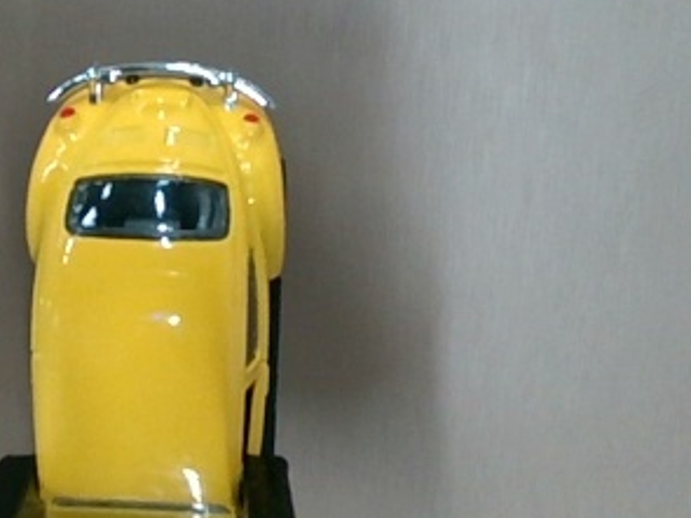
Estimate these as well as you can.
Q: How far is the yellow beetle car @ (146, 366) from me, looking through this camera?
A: 137 millimeters
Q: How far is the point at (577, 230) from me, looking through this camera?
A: 189 millimeters
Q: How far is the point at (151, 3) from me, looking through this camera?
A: 174 millimeters
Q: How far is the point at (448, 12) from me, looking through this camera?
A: 179 millimeters
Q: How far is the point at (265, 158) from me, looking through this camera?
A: 150 millimeters
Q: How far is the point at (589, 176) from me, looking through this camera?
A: 187 millimeters
